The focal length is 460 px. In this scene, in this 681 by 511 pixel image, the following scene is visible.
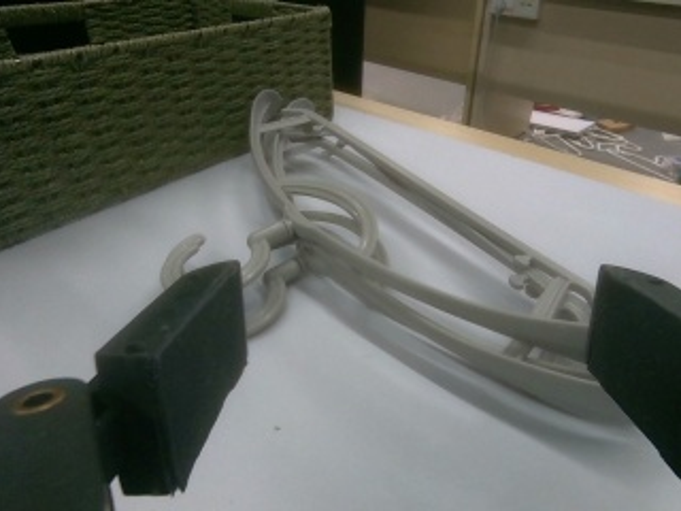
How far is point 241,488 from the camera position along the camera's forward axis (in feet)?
0.656

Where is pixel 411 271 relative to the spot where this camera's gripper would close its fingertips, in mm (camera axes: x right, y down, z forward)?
(32, 4, 205)

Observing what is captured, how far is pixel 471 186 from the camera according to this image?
41.4 centimetres

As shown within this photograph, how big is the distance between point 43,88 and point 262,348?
0.242 meters

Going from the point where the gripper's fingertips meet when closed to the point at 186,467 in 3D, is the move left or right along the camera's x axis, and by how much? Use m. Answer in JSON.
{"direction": "left", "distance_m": 0.041}

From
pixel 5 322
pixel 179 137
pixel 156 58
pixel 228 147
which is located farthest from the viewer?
pixel 228 147

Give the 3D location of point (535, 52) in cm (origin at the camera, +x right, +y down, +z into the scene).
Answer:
(67.8, -70.8, 155.7)

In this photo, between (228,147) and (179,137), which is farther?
(228,147)

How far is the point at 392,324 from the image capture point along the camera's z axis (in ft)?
0.903

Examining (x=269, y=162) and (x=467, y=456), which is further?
(x=269, y=162)

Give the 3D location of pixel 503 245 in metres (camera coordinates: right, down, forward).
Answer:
(0.106, -0.006, 0.292)

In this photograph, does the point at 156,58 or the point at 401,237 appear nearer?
the point at 401,237

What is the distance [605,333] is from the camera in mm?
90

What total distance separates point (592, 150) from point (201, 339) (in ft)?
7.681

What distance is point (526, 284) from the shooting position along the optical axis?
0.875ft

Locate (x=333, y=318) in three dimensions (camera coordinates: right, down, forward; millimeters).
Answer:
(-4, 38, 282)

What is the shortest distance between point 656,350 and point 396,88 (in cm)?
253.5

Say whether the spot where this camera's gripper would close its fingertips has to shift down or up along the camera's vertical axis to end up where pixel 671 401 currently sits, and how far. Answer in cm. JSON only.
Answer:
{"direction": "down", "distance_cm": 1.8}

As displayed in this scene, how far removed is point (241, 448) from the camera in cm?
21.5

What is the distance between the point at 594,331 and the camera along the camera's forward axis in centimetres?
9.4

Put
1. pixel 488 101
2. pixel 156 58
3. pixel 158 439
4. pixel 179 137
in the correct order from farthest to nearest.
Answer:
pixel 488 101
pixel 179 137
pixel 156 58
pixel 158 439

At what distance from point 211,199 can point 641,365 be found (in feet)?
1.213

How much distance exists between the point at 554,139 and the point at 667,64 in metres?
0.810

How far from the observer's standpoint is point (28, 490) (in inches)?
1.89

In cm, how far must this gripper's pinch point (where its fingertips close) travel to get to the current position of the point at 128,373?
6.5

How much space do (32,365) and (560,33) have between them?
170.5 cm

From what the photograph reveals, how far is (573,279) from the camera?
251 millimetres
